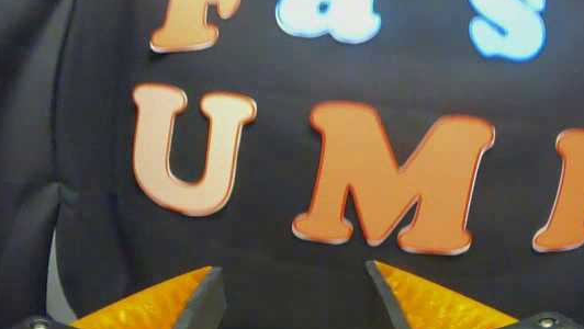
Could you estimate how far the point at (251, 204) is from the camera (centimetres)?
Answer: Approximately 55.1 cm
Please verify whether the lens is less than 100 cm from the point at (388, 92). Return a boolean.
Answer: True
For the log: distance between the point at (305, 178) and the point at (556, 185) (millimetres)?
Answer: Approximately 391 mm
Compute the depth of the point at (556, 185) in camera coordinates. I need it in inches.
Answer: Approximately 16.8 in
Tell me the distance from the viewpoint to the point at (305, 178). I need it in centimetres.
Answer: Approximately 52.3 cm
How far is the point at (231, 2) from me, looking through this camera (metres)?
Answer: Approximately 0.514 m
